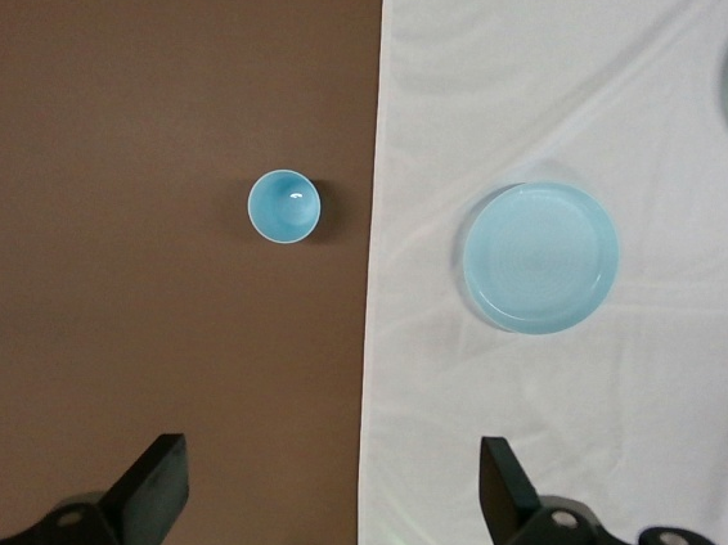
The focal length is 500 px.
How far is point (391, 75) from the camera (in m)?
0.574
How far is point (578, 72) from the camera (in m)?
0.569
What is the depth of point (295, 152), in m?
0.591
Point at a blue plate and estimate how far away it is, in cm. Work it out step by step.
Location: (542, 257)
Opposite edges: (459, 258), (618, 258)
Size in pixels = 618 - 459 = 159 px
Real size ≈ 19.1 cm
Depth = focal length · real size / size in pixels = 500 · 19.1 / 159 = 60.1 cm
